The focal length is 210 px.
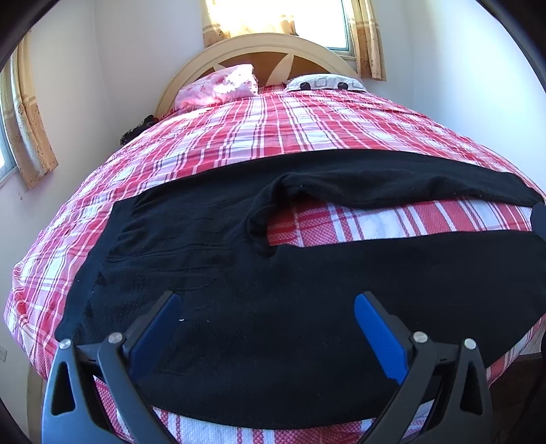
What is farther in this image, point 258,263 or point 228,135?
point 228,135

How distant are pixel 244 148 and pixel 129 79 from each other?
1.898m

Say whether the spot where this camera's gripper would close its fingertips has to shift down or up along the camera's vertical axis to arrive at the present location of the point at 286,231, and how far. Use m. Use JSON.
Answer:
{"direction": "up", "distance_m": 0.036}

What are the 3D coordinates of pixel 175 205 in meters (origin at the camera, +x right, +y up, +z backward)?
(-0.127, 0.038, -0.271)

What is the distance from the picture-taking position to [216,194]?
0.279m

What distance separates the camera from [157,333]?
0.246ft

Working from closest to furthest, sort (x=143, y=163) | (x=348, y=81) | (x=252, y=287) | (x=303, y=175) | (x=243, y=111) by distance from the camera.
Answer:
1. (x=252, y=287)
2. (x=303, y=175)
3. (x=143, y=163)
4. (x=243, y=111)
5. (x=348, y=81)

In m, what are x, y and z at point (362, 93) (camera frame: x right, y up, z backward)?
(0.627, 0.911, -1.036)

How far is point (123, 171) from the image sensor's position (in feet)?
1.525

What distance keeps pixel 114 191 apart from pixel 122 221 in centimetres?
18.2

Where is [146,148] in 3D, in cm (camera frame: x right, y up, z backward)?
(-41.5, 29.4, -59.4)

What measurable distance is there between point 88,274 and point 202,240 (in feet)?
0.553

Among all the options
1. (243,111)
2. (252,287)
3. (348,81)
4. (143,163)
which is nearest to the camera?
(252,287)

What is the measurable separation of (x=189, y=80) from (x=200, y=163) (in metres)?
1.567

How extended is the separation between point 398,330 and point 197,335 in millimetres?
131

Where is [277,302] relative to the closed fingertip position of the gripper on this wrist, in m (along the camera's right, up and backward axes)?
(0.009, -0.017, -0.019)

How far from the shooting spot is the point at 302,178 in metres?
0.203

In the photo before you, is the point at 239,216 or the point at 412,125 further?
the point at 412,125

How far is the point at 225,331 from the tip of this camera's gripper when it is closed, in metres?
0.047

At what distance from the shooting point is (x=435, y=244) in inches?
5.70

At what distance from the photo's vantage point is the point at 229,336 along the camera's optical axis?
13.4cm

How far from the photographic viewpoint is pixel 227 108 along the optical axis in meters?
0.860

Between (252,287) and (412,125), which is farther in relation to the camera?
(412,125)

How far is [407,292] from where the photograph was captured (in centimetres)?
12.9

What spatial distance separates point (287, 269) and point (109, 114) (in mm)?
2233

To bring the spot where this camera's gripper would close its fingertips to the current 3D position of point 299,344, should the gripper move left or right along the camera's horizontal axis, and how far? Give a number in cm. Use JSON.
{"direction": "right", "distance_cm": 2.2}

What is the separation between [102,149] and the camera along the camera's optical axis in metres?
1.302
